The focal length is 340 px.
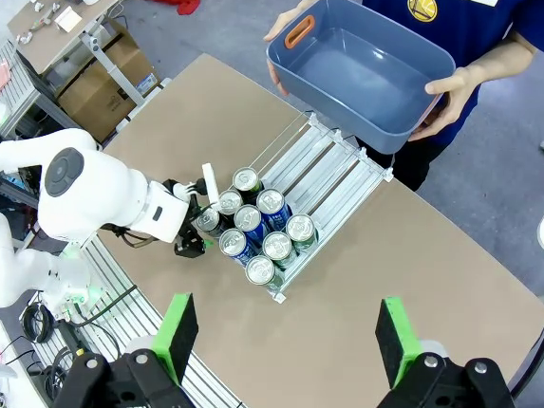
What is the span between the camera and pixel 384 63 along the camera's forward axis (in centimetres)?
57.7

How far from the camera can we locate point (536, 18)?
41.0 cm

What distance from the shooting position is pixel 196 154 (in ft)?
2.830

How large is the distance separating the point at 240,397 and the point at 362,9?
0.805 meters

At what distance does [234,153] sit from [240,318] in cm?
39.6

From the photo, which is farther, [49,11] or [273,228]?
[49,11]

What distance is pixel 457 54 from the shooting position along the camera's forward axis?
0.552 m

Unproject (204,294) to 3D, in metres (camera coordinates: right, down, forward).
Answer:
(-0.152, 0.203, 0.741)

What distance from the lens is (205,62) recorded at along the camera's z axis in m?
0.969

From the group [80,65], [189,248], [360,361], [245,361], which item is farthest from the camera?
[80,65]

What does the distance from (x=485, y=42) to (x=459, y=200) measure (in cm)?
124.9

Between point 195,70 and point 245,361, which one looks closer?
point 245,361

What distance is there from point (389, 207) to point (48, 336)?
1109 mm

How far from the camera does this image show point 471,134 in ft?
5.468

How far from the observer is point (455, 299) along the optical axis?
638mm

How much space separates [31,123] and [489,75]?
2522mm

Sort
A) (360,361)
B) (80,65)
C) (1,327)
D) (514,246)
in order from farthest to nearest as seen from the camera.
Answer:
(80,65), (514,246), (1,327), (360,361)

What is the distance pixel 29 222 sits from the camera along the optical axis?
1.971 m

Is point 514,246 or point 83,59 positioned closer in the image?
point 514,246

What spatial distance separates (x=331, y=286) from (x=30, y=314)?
102.1 cm

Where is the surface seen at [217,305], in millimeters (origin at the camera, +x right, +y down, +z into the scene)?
(-120, 223, 728)

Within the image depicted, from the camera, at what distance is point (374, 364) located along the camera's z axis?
0.628 meters

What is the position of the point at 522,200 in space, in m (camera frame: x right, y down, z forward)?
(1.354, -0.023, 1.501)
